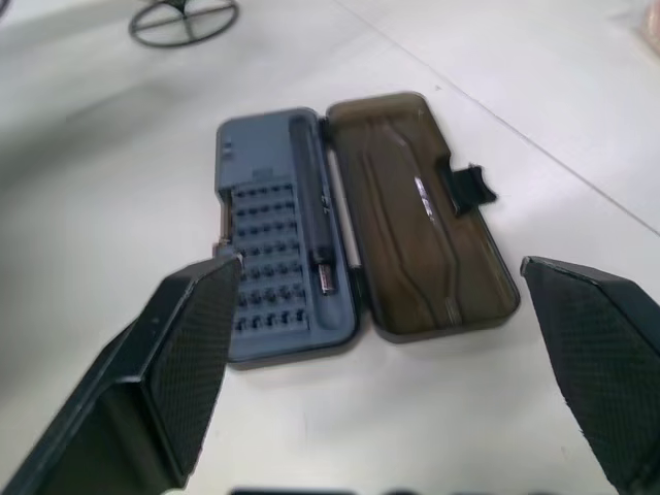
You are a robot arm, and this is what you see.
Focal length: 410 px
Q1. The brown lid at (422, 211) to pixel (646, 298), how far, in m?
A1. approx 0.209 meters

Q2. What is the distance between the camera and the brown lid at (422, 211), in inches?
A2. Depth: 10.9 inches.

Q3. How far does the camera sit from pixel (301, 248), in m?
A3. The camera is 0.256 meters from pixel (301, 248).

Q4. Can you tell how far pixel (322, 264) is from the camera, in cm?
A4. Its depth is about 24.1 centimeters.

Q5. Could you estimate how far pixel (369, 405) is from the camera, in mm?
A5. Approximately 208 millimeters.

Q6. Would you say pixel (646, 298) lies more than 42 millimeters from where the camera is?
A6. yes

